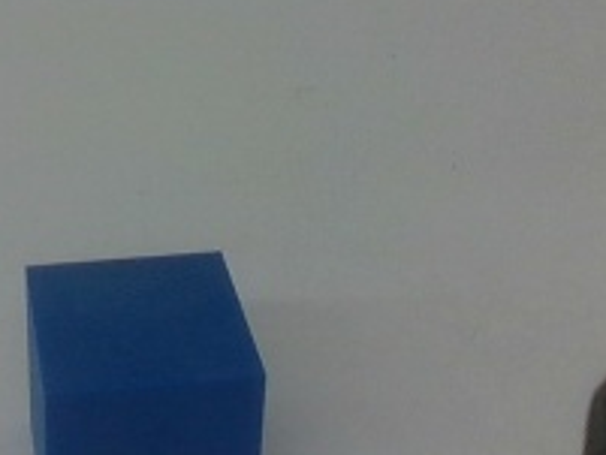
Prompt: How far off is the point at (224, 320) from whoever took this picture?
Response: About 32.8 cm.

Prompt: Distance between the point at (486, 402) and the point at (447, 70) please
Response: About 20.9 cm.

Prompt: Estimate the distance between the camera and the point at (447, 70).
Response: About 57.0 cm.

